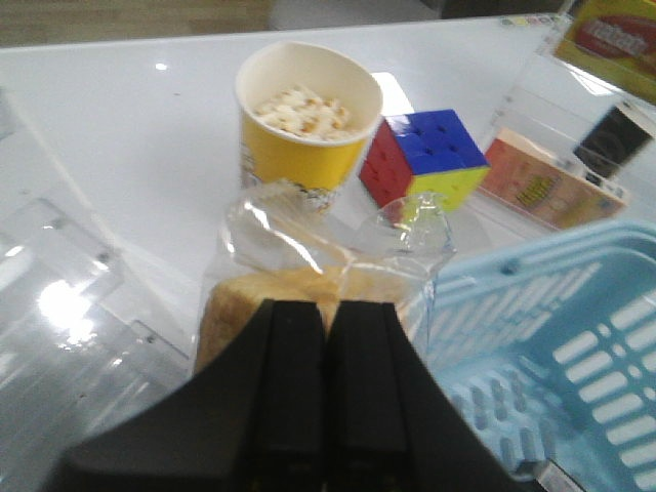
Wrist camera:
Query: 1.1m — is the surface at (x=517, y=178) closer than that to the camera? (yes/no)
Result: Yes.
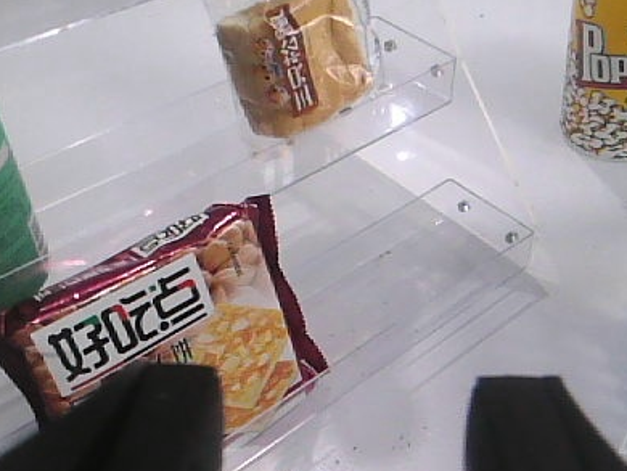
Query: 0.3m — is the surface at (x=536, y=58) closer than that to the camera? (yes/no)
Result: No.
